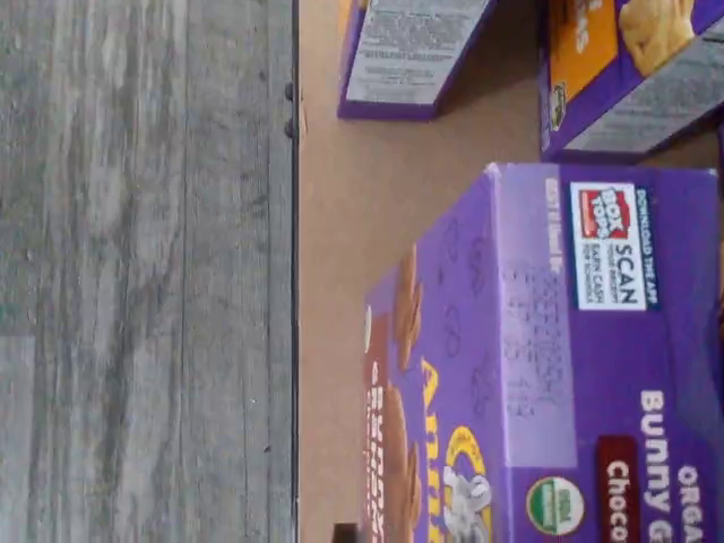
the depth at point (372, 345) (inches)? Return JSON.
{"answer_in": 10.7}
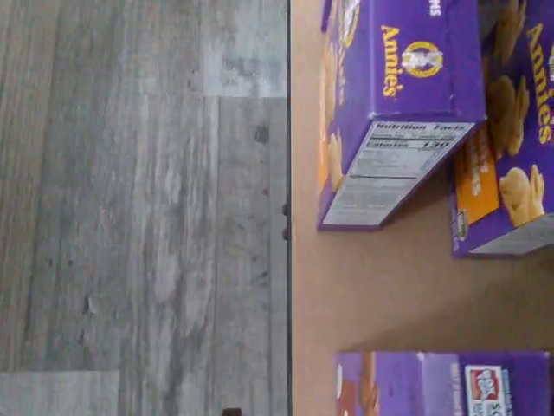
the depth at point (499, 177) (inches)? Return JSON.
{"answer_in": 12.6}
